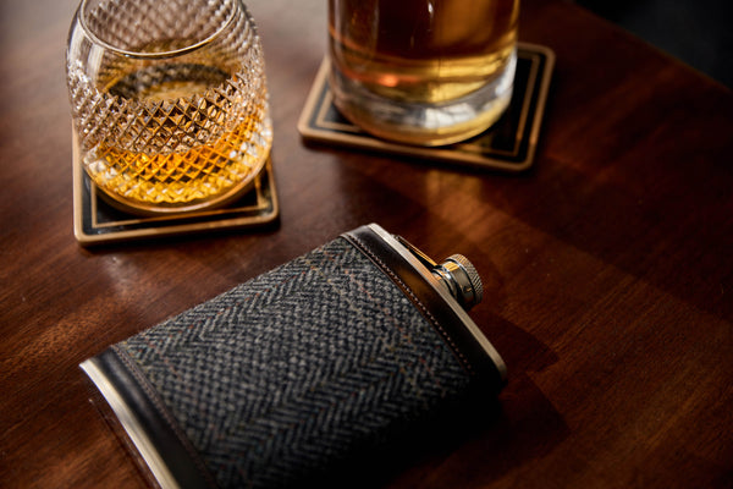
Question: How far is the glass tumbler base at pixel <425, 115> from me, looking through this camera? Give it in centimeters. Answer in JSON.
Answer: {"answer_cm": 45.7}

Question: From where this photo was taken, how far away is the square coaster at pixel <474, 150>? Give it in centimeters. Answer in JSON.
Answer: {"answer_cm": 46.4}

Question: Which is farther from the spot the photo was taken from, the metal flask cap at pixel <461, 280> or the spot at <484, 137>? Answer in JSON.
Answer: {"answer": "spot at <484, 137>"}

